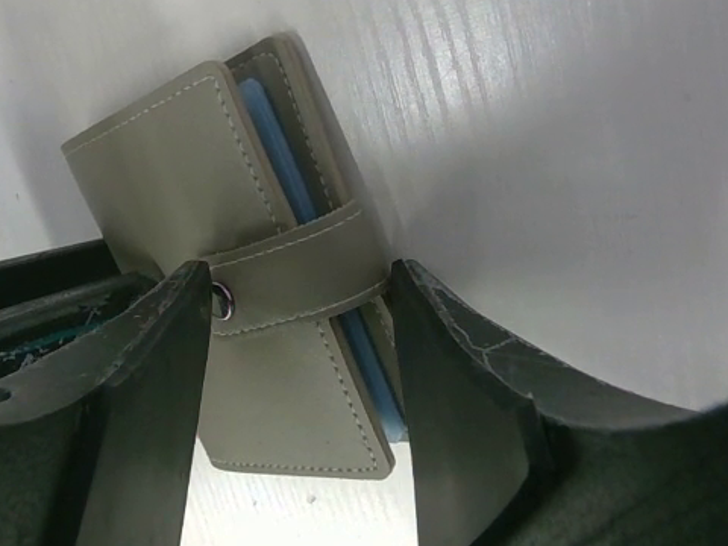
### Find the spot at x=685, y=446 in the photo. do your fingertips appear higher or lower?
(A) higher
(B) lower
A

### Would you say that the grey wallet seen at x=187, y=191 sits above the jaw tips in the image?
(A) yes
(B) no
A

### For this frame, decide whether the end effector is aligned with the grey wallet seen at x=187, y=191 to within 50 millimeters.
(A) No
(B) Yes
B

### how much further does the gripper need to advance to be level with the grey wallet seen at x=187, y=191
0.021 meters

